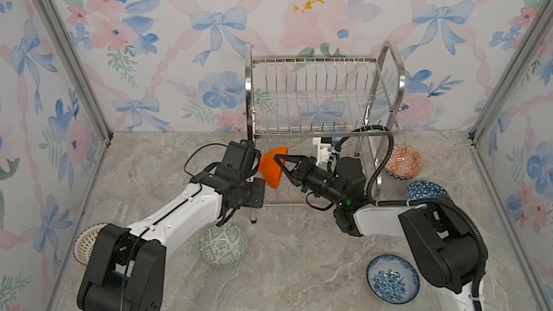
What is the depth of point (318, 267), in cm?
94.7
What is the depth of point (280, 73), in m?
1.110
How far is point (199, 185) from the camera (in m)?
0.653
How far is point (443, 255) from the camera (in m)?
0.587
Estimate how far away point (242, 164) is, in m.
0.745
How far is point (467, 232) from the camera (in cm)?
61.3
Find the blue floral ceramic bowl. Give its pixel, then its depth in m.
(391, 279), 0.915 m
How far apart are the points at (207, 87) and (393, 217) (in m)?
0.682
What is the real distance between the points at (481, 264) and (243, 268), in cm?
53.0
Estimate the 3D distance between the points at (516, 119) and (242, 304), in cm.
89.4
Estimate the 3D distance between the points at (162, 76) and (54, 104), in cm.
28.5
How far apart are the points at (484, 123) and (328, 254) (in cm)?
66.1
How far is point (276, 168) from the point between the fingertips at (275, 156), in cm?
3.2
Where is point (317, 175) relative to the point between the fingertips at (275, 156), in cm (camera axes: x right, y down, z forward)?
9.3, 4.4, -6.2
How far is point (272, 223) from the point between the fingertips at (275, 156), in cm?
18.9
